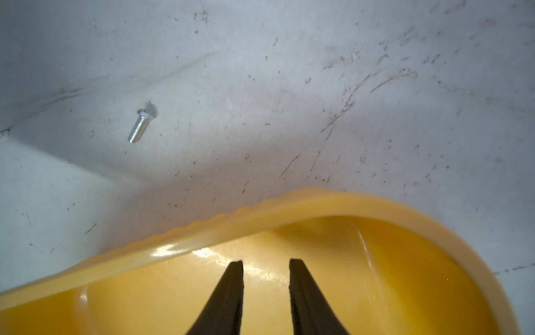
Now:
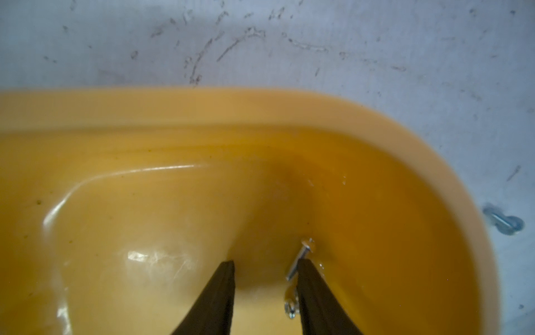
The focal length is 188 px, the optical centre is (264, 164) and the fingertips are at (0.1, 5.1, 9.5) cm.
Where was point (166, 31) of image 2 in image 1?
[336, 65]
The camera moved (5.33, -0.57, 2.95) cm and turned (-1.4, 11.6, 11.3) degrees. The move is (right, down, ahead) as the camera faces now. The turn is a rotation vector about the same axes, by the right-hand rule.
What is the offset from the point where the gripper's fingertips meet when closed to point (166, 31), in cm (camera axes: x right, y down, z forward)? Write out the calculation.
Same point in image 1: (336, 65)
Lens distortion: small
Corrected for the turn = (336, 65) rotated by (1.4, -11.6, -11.3) degrees = (276, 55)
Disparity in x = 276 - 166 = 110 px
Pixels from centre = 276 - 264 = 12 px
Depth = (focal length · move right - pixels from centre · move ahead) / disparity = (188 · 5.33 - 12 · 2.95) / 110 = (1002.04 - 35.4) / 110 = 966.64 / 110 = 8.8 cm
Right of the camera ≈ -4.6 cm
Down from the camera ≈ -5.8 cm
Offset = (right, down, depth) - fingertips = (-4.6, -5.8, 8.8) - (0.1, 5.1, 9.5) = (-4.7, -10.9, -0.7) cm
Is that point where the fingertips would close? no
